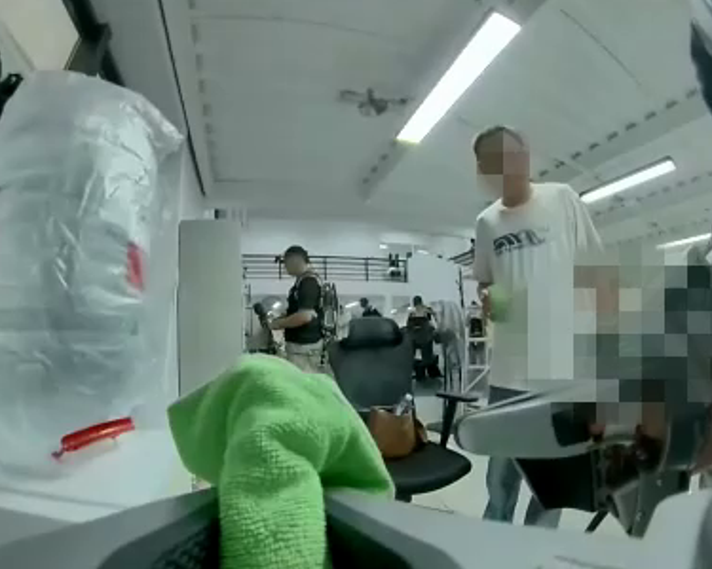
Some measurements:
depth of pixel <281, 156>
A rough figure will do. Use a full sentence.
Relative to the camera, pixel <281, 156> sits at a depth of 2.88 m.

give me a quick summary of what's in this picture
It's a bright indoor workspace with a cloth held up close to the camera, a plastic-wrapped item on the left, an office chair with a brown bag on it, and several people standing or working in the background.

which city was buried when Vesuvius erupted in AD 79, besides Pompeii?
Herculaneum was also buried by that eruption.

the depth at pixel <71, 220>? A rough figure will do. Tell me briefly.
The camera's distance to pixel <71, 220> comes out to 0.19 m.

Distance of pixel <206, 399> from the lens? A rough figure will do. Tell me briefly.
The depth at pixel <206, 399> is 0.09 m.

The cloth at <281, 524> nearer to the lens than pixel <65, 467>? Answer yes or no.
yes

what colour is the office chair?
The office chair is black.

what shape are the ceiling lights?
They're long, straight rectangular strips.

